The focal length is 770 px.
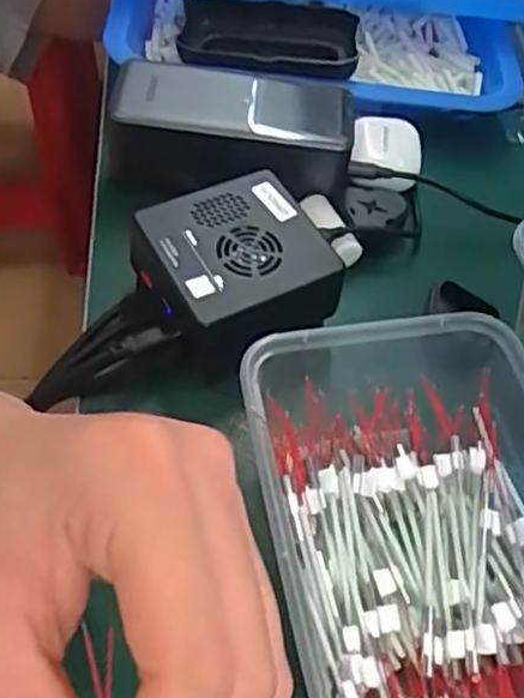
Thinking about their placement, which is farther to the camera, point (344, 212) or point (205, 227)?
point (344, 212)

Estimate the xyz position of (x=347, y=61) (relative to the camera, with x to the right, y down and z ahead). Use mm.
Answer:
(51, -172, 447)

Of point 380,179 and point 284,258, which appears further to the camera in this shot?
point 380,179

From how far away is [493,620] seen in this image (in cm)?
28.0

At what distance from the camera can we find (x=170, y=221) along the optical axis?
35.0 centimetres

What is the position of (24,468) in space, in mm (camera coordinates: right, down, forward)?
(-49, 24, 164)

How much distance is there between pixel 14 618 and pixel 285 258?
0.218 meters

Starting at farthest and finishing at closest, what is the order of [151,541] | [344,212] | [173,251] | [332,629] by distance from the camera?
[344,212], [173,251], [332,629], [151,541]

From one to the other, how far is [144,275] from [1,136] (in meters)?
1.083

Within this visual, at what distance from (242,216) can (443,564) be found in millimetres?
173

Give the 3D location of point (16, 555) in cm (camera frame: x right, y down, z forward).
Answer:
(-4.9, 4.1, 16.0)

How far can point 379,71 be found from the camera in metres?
0.482

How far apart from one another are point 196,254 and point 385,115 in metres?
0.182

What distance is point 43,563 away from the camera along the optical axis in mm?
158

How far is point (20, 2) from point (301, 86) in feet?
1.780

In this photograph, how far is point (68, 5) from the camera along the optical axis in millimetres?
881

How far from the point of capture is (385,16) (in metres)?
0.523

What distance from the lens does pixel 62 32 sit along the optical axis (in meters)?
0.889

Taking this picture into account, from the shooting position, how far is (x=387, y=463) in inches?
12.30

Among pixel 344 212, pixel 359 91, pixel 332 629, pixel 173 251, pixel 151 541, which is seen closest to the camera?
pixel 151 541

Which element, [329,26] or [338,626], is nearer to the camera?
[338,626]

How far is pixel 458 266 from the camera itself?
0.425m

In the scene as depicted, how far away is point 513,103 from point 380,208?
0.438 feet
